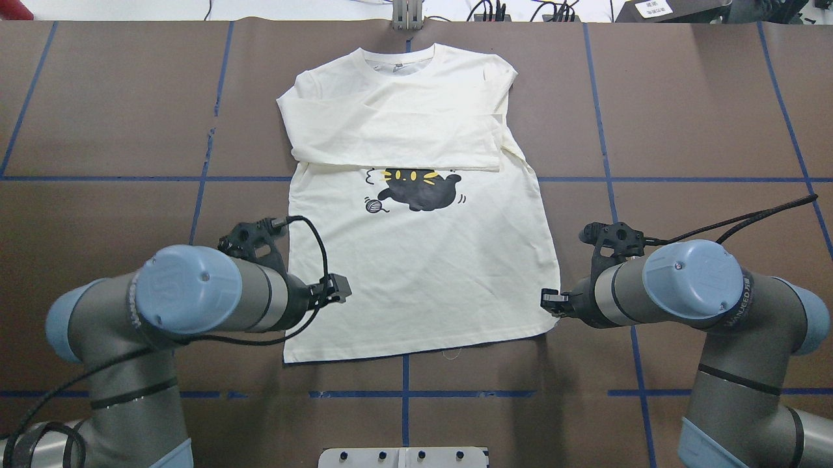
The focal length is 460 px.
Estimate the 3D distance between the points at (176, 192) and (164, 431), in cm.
58.2
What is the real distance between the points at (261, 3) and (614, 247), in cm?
109.6
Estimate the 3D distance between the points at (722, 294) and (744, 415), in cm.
13.2
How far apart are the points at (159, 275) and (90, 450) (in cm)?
17.3
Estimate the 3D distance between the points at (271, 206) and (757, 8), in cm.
127.7
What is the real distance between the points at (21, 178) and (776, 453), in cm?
125.3
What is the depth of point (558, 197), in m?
0.890
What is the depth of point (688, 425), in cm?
48.9
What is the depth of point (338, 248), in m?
0.848
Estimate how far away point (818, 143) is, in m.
0.936
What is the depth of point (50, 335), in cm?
42.7
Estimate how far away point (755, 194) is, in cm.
89.7
